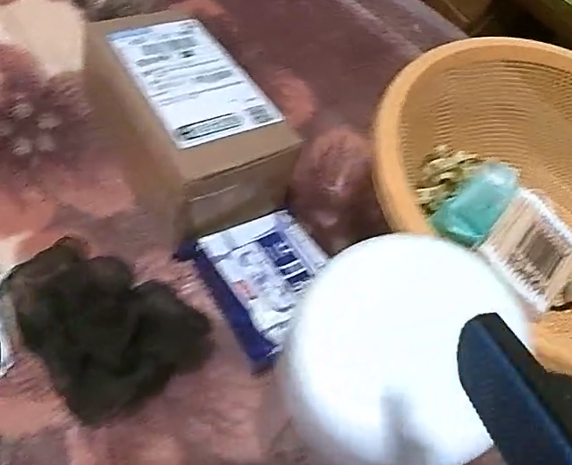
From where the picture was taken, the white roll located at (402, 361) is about nineteen centimetres away.
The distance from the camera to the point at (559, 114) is forty-one centimetres.
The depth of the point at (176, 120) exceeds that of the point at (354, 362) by fourteen centimetres.
